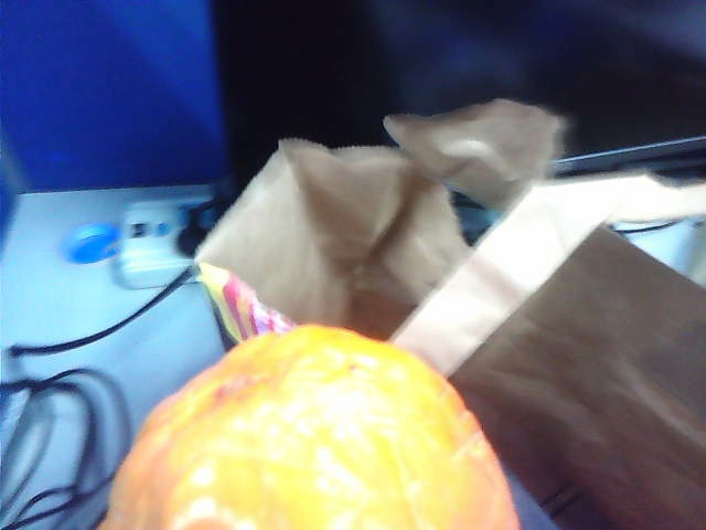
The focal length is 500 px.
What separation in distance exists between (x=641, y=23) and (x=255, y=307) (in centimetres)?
39.3

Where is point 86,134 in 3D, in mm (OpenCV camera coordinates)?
(-295, -141, 539)

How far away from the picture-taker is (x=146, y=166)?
58.4cm

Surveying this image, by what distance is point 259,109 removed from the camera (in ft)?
1.078

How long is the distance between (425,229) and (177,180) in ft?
1.407

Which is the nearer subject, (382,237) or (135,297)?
(382,237)

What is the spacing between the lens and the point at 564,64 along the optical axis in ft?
1.318

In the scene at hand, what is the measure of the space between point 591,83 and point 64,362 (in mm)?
521

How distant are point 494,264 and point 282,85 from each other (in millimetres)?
220

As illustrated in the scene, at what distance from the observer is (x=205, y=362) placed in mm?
464

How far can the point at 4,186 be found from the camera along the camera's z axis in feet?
1.793

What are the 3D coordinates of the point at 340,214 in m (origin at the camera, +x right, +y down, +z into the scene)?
(-0.012, -0.028, 0.273)

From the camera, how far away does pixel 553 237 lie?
15.8 cm

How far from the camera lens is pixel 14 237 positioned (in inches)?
21.10

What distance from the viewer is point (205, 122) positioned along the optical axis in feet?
1.821

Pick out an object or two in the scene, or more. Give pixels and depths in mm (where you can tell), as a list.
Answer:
- power strip (149, 248): 503 mm
- glossy orange (314, 436)

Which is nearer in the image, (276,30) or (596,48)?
(276,30)

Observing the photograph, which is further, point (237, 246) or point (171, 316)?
point (171, 316)
